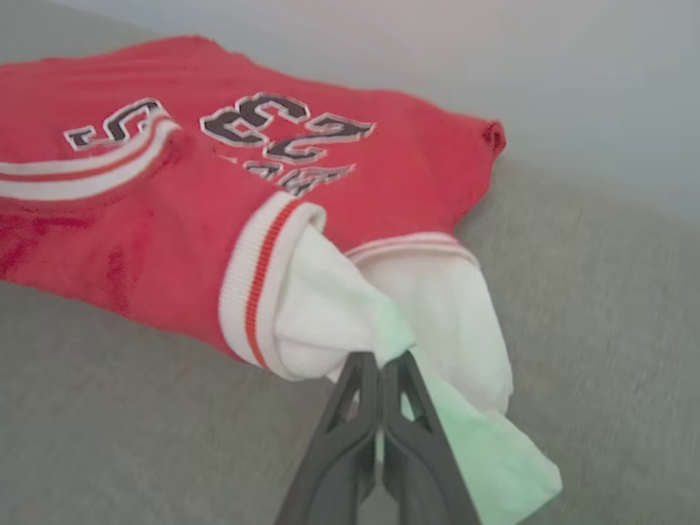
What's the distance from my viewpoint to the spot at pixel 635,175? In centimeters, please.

44.6

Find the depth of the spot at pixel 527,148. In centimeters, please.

48.1

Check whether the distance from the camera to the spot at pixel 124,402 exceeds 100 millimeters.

yes

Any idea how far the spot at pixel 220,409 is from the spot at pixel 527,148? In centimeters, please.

40.3

